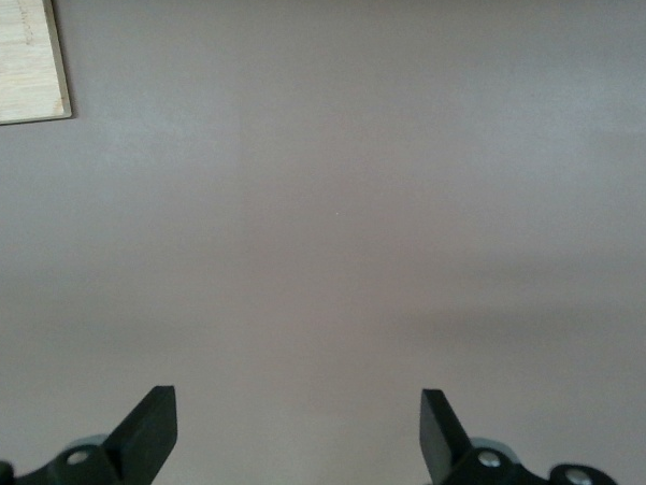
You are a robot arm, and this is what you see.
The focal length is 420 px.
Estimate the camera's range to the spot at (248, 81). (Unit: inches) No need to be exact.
Depth: 21 inches.
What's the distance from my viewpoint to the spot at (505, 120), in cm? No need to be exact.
54 centimeters.
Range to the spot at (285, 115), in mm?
It's roughly 546 millimeters from the lens.
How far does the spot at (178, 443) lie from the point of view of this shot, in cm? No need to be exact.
Approximately 63 centimeters.
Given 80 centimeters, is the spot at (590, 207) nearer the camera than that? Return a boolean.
True
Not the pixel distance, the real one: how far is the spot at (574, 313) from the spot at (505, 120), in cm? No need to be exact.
Best guess: 29 centimeters.
